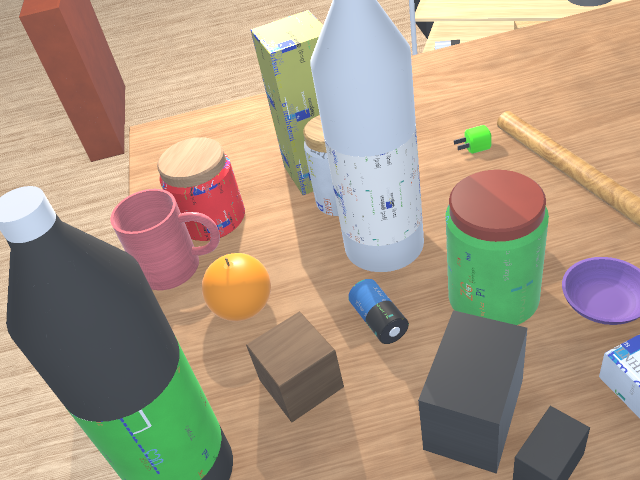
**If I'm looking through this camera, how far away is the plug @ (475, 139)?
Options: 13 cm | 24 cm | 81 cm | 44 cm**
81 cm

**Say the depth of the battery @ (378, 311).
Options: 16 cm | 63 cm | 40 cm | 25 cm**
63 cm

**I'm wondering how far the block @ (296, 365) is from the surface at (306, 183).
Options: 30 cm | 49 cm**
30 cm

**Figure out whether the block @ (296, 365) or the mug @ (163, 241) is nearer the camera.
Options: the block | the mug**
the block

